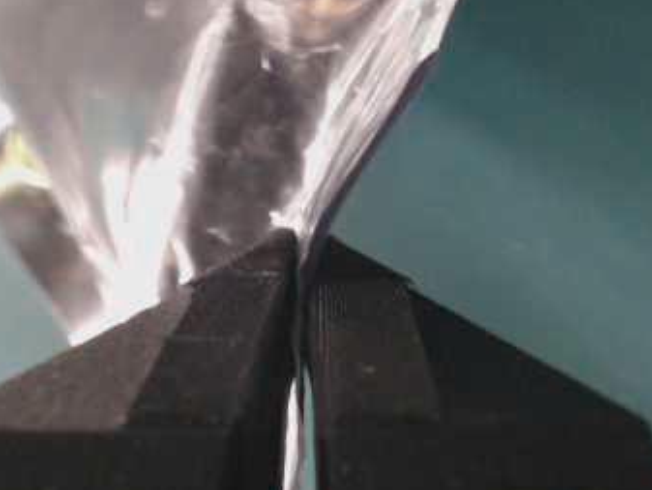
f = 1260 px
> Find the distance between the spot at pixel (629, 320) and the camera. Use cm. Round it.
21 cm.
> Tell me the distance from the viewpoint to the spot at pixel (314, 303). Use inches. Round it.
5 in.
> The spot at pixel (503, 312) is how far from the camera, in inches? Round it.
9 in.
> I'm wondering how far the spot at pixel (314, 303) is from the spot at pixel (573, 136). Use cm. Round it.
9 cm.
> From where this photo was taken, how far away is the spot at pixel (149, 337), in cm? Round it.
11 cm.
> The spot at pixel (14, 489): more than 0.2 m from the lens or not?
No.
